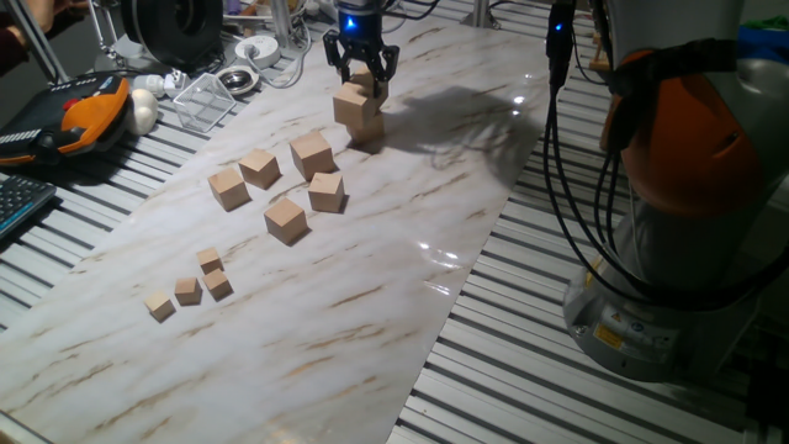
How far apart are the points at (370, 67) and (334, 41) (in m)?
0.08
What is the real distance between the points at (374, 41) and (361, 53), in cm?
3.2
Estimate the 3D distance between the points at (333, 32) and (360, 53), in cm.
6.5
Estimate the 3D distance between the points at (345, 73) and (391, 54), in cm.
12.0
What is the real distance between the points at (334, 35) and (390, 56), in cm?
11.4
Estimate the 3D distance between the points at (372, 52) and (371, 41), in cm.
2.1
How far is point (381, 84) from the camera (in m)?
1.04
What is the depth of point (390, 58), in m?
0.99
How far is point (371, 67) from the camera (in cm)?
101.1
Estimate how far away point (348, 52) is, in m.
1.01
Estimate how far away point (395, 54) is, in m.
0.99
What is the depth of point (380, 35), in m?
0.98
